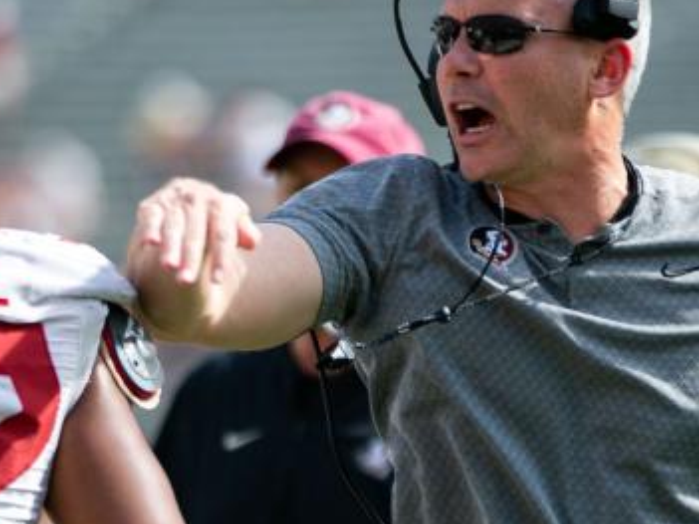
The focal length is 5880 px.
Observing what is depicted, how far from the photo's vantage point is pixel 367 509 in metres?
9.86

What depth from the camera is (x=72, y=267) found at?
800 centimetres

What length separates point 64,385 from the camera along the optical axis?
8.01 metres

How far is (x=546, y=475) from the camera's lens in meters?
8.51

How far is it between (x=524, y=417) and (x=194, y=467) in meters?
2.92

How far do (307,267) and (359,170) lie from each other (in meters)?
0.60

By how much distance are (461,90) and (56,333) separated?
118 cm

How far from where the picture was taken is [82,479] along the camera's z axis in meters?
8.08

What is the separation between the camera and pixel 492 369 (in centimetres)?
856

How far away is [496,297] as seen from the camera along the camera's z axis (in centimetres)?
856

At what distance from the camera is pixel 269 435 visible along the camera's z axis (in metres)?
11.2

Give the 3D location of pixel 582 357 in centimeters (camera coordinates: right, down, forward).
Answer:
(34, 14, 851)

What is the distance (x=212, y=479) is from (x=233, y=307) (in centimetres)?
343

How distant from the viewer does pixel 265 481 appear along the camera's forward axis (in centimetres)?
1109

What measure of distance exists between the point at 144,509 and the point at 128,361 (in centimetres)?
20

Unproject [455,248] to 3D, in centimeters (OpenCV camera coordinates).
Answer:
(15, -2, 860)

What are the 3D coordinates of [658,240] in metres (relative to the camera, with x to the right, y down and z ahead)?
(0.46, -0.03, 8.74)
